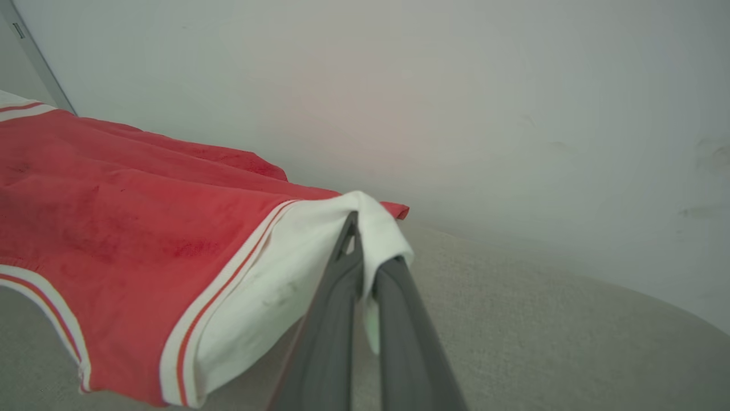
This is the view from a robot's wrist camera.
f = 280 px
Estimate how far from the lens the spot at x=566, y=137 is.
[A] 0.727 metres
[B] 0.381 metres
B
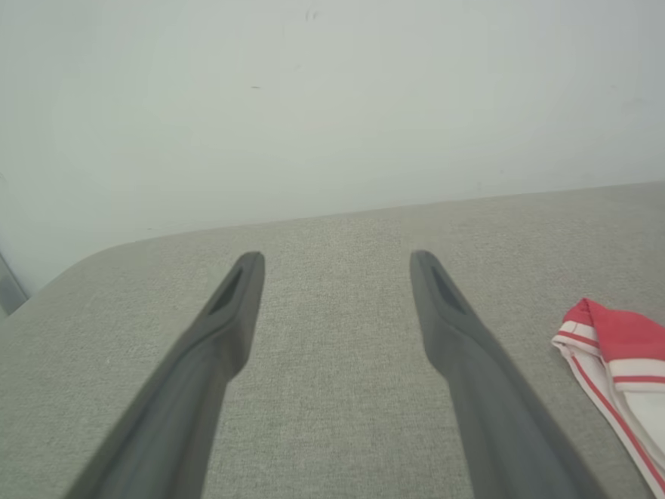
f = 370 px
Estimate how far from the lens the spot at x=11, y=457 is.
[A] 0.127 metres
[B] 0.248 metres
B
